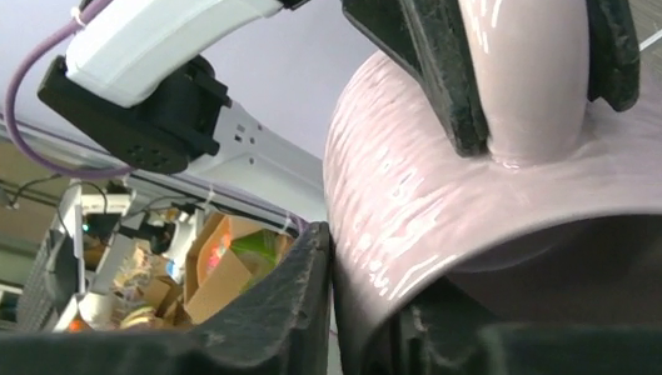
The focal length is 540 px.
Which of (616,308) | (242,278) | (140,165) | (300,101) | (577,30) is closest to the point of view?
(577,30)

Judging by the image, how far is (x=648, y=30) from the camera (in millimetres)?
506

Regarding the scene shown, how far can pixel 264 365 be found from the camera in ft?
0.148

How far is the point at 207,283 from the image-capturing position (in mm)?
1078

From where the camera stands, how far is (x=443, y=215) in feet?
0.296

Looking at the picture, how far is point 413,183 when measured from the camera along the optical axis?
0.100 m

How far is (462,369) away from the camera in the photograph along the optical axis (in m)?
0.043

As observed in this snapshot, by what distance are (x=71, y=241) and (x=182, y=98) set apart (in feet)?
1.384

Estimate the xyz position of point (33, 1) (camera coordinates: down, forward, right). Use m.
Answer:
(-0.239, 0.712, -0.380)

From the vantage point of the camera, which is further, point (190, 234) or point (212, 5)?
point (190, 234)

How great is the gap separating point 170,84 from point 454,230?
0.383 metres

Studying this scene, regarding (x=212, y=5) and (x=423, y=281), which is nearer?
(x=423, y=281)

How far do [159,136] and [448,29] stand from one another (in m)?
0.363

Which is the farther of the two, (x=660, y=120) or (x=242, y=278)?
(x=242, y=278)

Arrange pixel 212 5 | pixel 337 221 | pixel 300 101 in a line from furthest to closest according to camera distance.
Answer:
pixel 300 101 → pixel 212 5 → pixel 337 221

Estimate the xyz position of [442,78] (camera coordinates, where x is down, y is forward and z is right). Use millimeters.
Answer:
(-18, 87, 18)

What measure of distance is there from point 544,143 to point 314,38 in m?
0.760

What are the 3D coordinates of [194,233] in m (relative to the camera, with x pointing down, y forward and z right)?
(0.115, 1.414, -0.343)

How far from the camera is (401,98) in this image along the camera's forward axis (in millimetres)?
122

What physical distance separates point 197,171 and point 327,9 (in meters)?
0.419

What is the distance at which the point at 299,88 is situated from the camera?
861 millimetres

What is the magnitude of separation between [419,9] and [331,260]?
57 millimetres

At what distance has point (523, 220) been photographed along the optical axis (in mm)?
81
